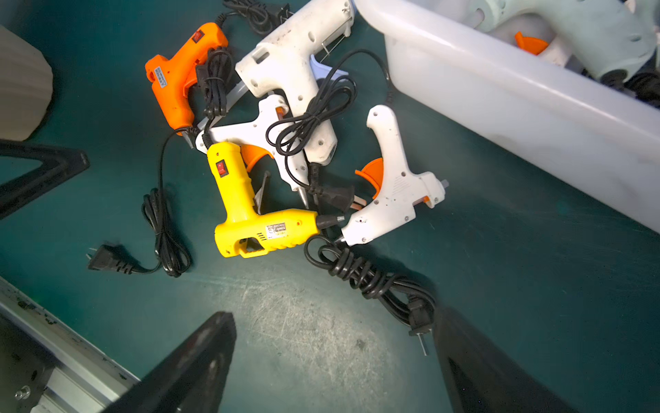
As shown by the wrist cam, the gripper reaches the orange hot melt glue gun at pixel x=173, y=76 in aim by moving up.
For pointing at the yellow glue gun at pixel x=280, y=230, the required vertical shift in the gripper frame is down.
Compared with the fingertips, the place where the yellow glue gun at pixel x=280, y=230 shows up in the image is higher.
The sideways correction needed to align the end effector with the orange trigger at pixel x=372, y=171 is 4 centimetres right.
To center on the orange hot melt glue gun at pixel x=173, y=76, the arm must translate left.
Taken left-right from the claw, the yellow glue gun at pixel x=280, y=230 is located 5 centimetres left.
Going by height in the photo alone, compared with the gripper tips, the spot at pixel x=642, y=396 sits lower.
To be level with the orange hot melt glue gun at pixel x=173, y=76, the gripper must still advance 24 centimetres.
